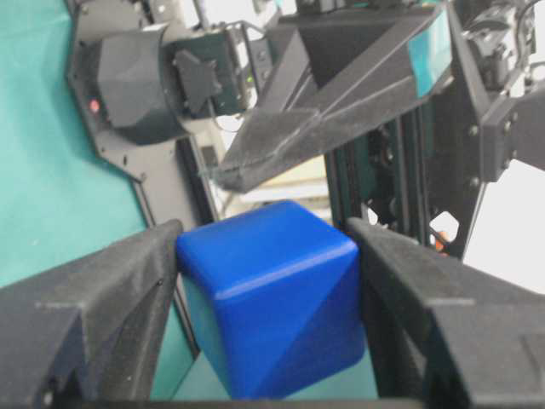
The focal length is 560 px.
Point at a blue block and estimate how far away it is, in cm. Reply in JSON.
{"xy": [271, 273], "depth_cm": 11.8}
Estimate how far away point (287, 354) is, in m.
0.13
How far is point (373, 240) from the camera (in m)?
0.13
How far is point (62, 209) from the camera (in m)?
0.52
